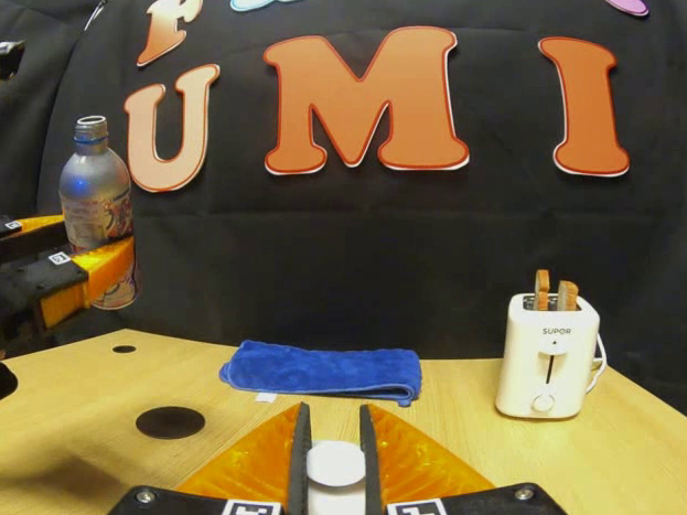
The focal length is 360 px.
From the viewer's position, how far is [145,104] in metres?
0.682

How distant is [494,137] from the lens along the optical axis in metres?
0.528

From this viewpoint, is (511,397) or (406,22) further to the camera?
(406,22)

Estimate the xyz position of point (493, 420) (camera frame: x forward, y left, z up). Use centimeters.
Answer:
(40.3, -20.7, -25.3)

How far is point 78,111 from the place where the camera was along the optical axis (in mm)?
749

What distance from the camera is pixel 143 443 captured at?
1.091 ft

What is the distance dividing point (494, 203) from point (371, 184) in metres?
0.218

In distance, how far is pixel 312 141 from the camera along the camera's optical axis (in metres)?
0.610

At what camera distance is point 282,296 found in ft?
2.246

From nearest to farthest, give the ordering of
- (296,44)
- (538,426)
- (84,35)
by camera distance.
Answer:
1. (538,426)
2. (296,44)
3. (84,35)

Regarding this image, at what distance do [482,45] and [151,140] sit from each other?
73.9 centimetres

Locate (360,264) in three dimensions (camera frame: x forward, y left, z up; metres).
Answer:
(0.634, -0.030, -0.014)

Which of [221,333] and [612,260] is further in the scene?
[221,333]

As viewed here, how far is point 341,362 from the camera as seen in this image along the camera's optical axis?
617 millimetres

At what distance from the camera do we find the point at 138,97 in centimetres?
68.5

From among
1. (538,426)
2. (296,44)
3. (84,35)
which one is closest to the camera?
(538,426)

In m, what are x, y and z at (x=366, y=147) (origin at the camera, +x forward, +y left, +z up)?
(0.588, -0.042, 0.218)

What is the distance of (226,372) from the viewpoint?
1.952ft

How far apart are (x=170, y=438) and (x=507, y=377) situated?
0.450 metres

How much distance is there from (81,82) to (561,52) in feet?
4.190

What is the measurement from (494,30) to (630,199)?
1.398 feet

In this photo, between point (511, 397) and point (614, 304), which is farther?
point (614, 304)

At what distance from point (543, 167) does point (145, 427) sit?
2.508ft
